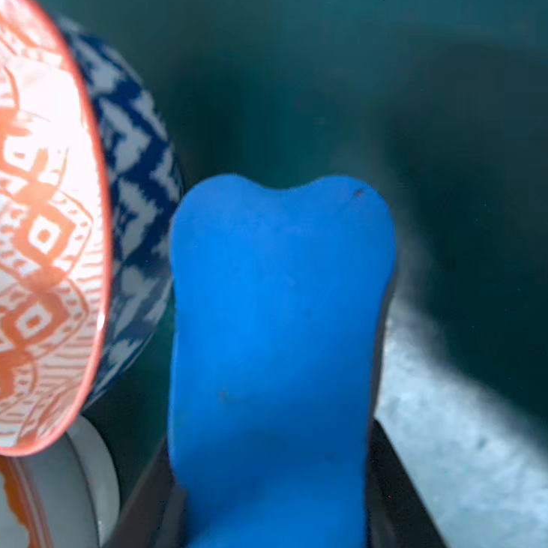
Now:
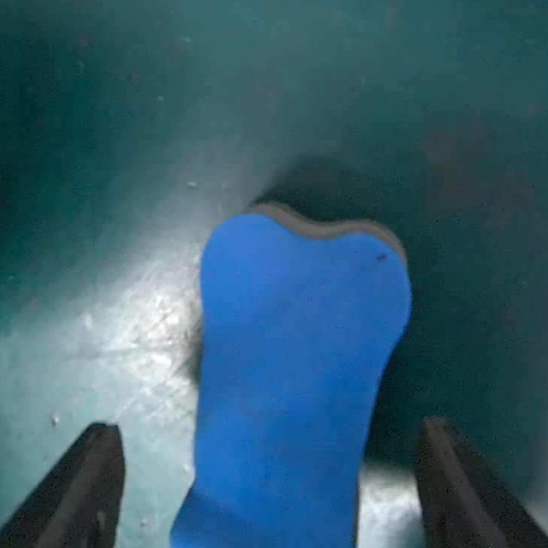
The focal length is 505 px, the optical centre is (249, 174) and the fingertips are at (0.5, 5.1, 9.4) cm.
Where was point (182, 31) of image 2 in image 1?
[334, 61]
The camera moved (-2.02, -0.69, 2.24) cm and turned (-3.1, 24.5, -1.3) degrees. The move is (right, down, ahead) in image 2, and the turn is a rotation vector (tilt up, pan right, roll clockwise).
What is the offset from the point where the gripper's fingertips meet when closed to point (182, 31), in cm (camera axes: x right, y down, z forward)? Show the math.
Same point in image 1: (334, 61)
Lens distortion: small
With the camera's turn undone = (334, 61) rotated by (3.1, -24.5, 1.3) degrees = (117, 29)
Disparity in x = 117 - 182 = -65 px
Pixels from centre = 117 - 249 = -132 px
Depth = (focal length * move right - pixels from centre * move ahead) / disparity = (505 * (-2.02) - (-132) * 2.24) / (-65) = (-1020.1 - (-295.68)) / (-65) = -724.42 / (-65) = 11.1 cm
Right of the camera ≈ -1.5 cm
Down from the camera ≈ -2.9 cm
Offset = (right, down, depth) - fingertips = (-1.5, -2.9, 11.1) - (0.5, 5.1, 9.4) = (-2.0, -8.0, 1.7) cm
Between the fingers? no
